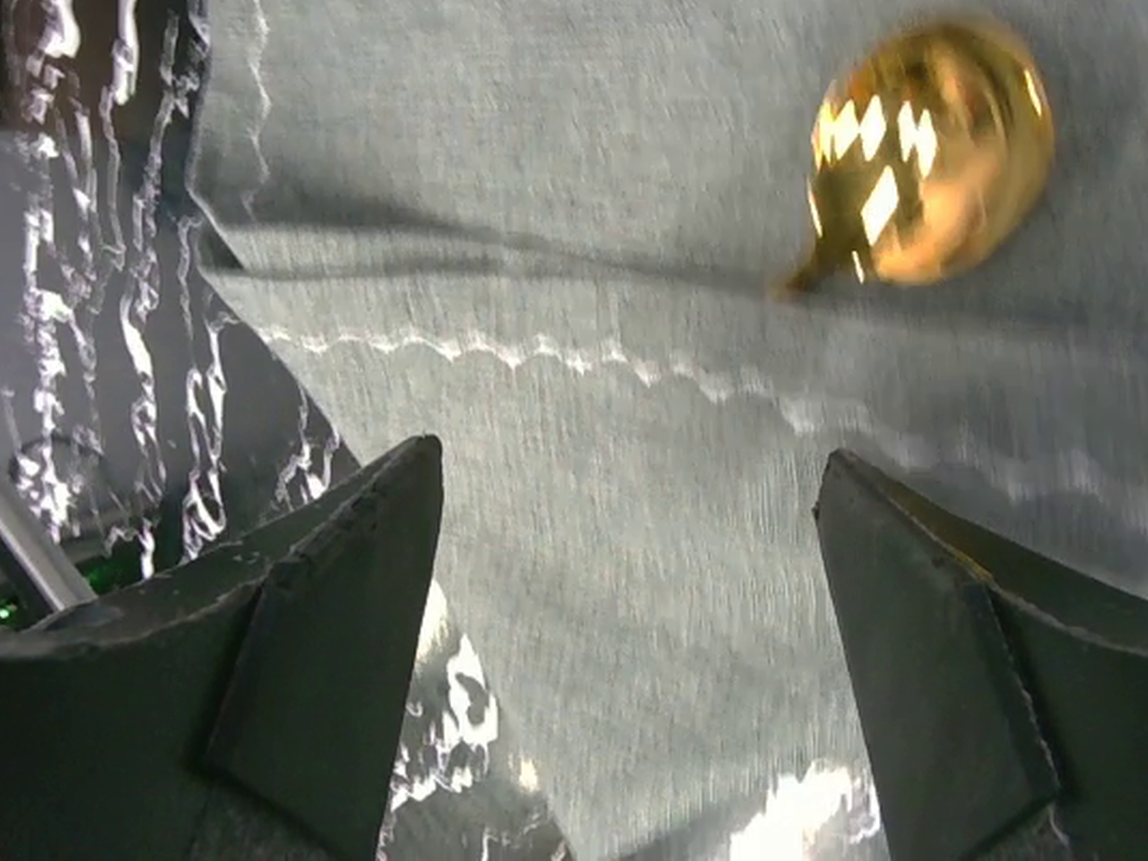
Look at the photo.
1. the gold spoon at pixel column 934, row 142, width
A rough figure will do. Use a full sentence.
To grasp the gold spoon at pixel column 934, row 142, the gripper must open about 41 mm.
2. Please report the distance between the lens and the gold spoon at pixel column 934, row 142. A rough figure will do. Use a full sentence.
The distance from the camera to the gold spoon at pixel column 934, row 142 is 134 mm.
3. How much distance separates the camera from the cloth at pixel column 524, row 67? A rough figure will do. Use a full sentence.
Seen from the camera, the cloth at pixel column 524, row 67 lies at a depth of 208 mm.
